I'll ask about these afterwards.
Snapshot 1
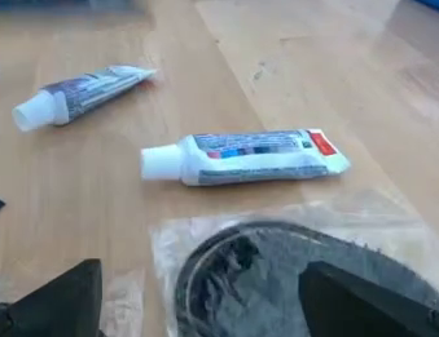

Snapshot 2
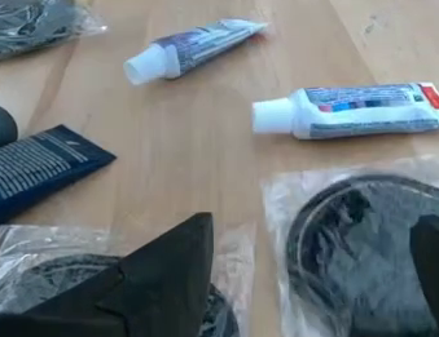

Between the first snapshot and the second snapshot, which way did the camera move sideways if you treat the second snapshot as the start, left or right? Right.
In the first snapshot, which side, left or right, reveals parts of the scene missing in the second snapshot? Right.
